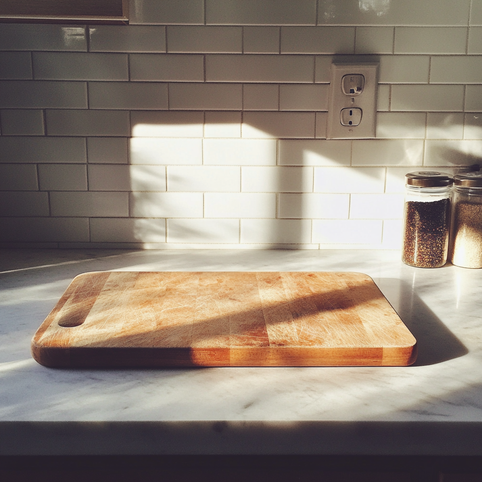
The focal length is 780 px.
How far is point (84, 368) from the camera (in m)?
0.844
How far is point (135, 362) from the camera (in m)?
0.839
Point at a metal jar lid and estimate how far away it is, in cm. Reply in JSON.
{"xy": [428, 179], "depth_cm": 110.1}
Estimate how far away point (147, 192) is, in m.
1.209
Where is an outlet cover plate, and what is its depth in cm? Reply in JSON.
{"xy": [352, 101], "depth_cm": 117.3}
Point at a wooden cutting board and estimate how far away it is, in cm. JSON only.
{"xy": [222, 320], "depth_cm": 89.6}
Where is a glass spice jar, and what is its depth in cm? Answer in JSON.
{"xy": [426, 218], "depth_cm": 111.8}
